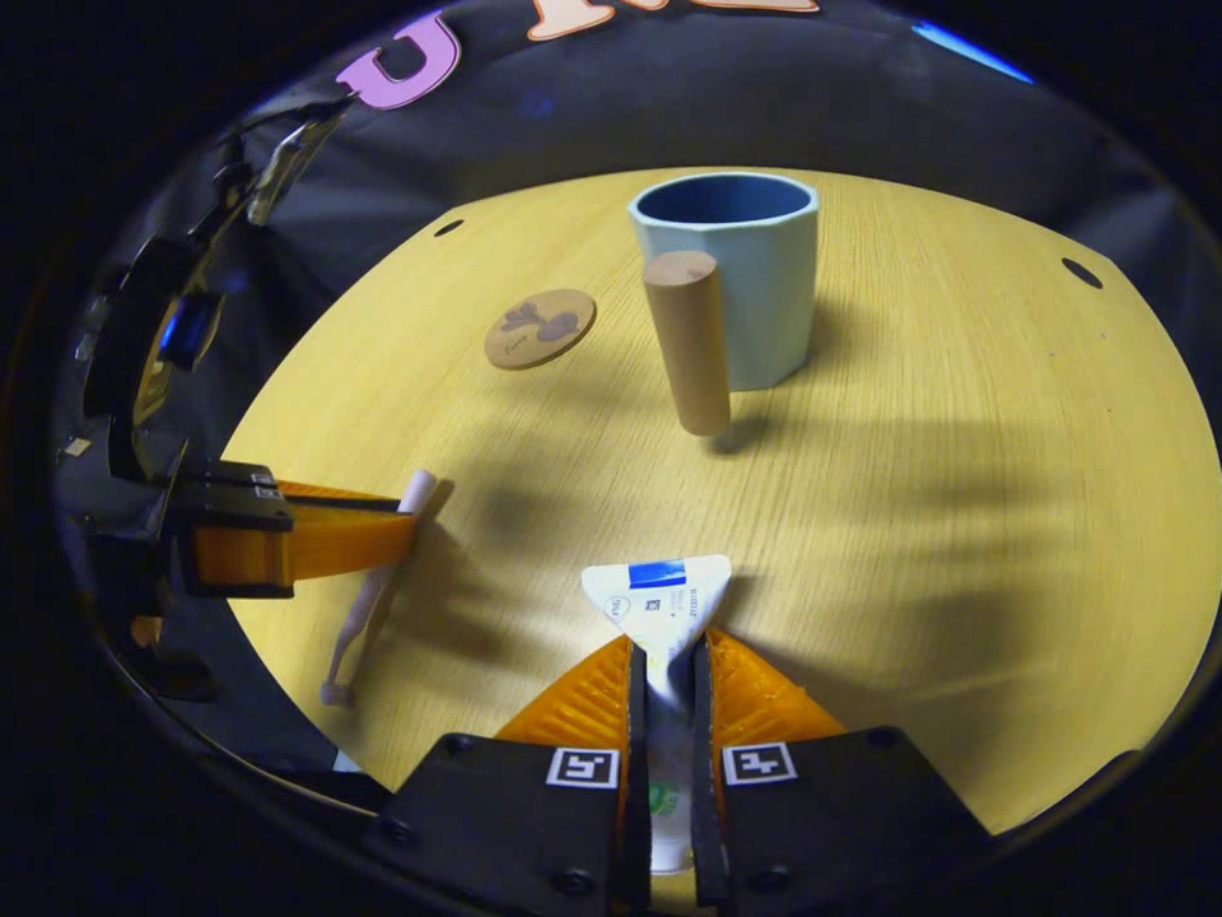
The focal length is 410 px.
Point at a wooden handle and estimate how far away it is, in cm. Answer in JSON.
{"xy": [680, 275], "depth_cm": 10.4}
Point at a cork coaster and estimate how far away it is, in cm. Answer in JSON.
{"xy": [539, 329], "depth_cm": 25.7}
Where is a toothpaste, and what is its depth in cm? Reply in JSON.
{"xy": [657, 600], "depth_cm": 12.4}
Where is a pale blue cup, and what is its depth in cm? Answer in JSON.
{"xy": [731, 214], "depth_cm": 16.5}
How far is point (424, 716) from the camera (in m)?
0.145
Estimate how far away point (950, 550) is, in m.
0.141
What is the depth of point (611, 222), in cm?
33.5
